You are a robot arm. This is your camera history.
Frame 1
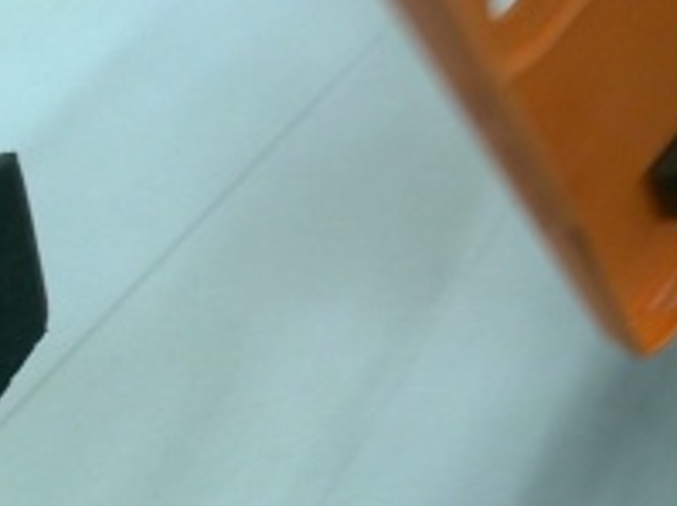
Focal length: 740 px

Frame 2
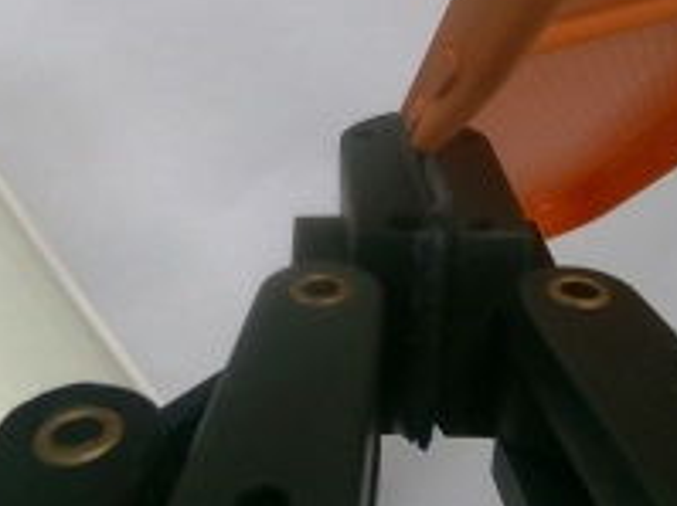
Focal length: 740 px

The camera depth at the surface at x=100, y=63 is 31 centimetres.
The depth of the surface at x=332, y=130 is 33 centimetres.
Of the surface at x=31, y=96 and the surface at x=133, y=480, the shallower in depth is the surface at x=133, y=480.
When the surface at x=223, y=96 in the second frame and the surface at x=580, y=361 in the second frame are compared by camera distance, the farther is the surface at x=223, y=96 in the second frame.
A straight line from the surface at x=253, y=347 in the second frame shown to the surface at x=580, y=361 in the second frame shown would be 3 centimetres long.
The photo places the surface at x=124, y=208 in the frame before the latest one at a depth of 27 centimetres.
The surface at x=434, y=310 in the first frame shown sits 27 centimetres from the camera.
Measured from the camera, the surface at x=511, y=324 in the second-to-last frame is 27 centimetres away.
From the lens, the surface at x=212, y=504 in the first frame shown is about 22 centimetres away.
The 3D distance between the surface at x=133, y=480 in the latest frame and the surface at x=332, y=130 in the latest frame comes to 28 centimetres.
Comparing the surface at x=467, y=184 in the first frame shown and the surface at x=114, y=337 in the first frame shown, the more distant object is the surface at x=467, y=184 in the first frame shown.
